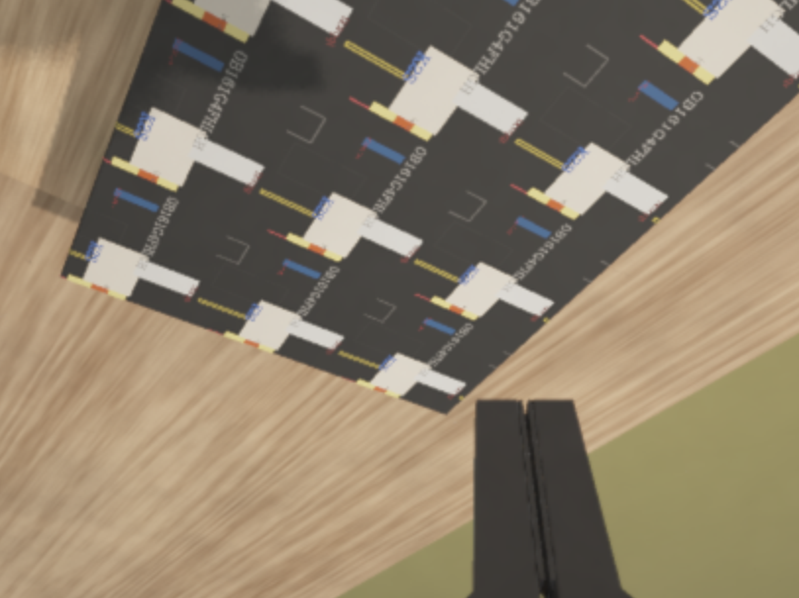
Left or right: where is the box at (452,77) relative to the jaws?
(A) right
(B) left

(B)

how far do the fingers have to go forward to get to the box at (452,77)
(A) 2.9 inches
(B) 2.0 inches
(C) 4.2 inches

(C)

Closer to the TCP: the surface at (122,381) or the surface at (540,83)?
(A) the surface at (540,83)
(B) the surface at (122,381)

(A)

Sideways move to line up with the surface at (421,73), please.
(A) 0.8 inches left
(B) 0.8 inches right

(A)

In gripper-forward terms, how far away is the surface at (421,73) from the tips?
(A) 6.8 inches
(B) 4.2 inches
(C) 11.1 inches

(B)

